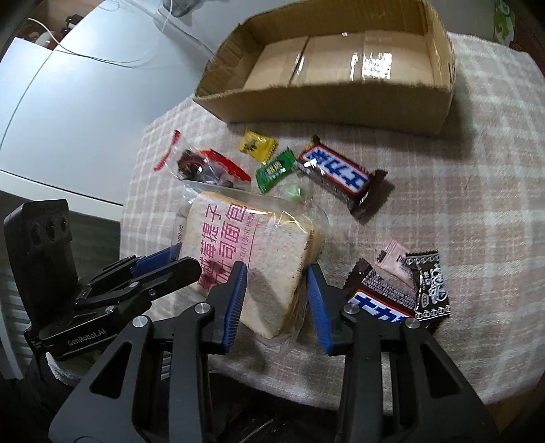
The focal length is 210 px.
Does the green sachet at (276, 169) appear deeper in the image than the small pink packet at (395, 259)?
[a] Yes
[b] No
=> [a] Yes
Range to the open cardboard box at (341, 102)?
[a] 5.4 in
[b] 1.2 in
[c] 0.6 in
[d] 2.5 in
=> [a] 5.4 in
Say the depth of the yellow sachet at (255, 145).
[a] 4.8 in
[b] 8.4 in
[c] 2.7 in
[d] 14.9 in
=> [b] 8.4 in
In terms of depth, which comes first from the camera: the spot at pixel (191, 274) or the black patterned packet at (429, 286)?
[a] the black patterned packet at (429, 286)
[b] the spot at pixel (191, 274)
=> [a] the black patterned packet at (429, 286)
